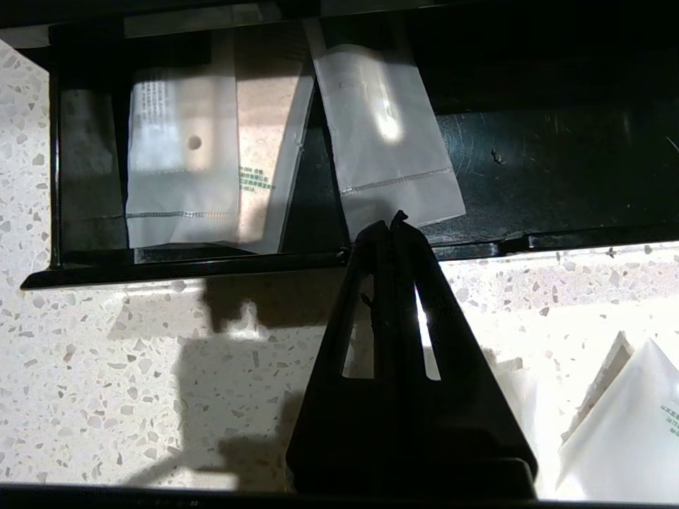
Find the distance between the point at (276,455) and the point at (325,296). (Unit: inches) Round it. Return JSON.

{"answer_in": 2}

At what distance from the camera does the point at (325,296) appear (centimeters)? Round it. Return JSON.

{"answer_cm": 17}

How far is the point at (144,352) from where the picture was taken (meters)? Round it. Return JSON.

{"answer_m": 0.17}

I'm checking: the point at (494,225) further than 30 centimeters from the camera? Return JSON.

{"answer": false}

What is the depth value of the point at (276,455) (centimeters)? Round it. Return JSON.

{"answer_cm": 16}

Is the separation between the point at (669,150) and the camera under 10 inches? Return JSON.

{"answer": true}

